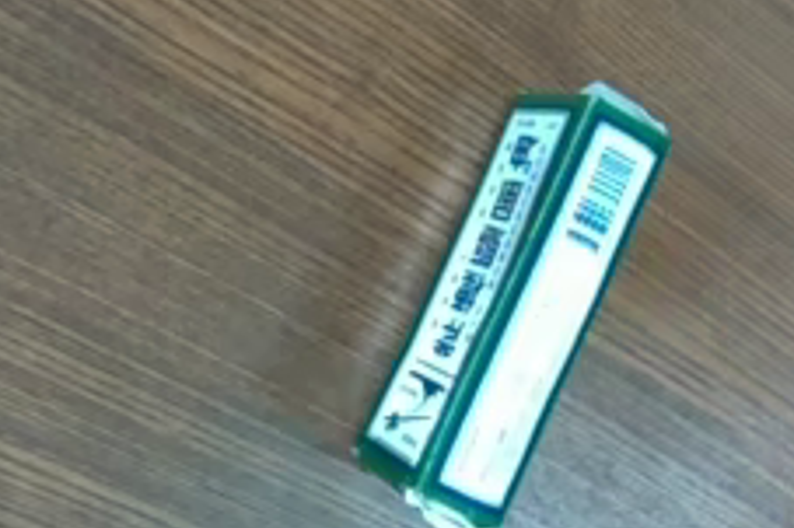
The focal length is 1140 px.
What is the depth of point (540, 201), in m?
0.245
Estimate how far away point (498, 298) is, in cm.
24.2
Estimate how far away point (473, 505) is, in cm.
23.6
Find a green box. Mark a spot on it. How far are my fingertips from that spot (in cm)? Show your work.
Where the fingertips would meet: pixel (271, 499), depth: about 9.5 cm
Green box: pixel (463, 410), depth: about 23.6 cm
Ahead = object depth - fingertip depth = 23.6 - 9.5 = 14.1 cm
Right of the fingertips: about 3.9 cm
Down from the fingertips: about 3.1 cm
Distance = sqrt(ahead^2 + right^2 + down^2) = sqrt(14.1^2 + 3.9^2 + 3.1^2) = 15.0 cm
